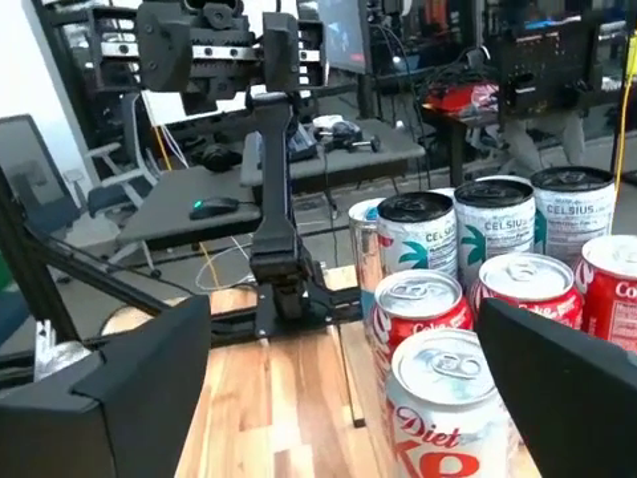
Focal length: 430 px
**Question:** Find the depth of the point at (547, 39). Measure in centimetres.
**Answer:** Close to 194.4 centimetres.

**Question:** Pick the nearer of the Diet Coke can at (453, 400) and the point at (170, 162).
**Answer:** The nearer one is the Diet Coke can at (453, 400).

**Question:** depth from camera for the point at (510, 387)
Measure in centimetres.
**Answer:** Roughly 9.3 centimetres from the viewpoint.

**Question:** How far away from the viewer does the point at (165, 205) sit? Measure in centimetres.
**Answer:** That's 122.2 centimetres.

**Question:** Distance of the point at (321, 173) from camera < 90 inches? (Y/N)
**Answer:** Y

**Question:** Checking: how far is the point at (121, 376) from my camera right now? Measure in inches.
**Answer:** The camera is 2.5 inches from the point at (121, 376).

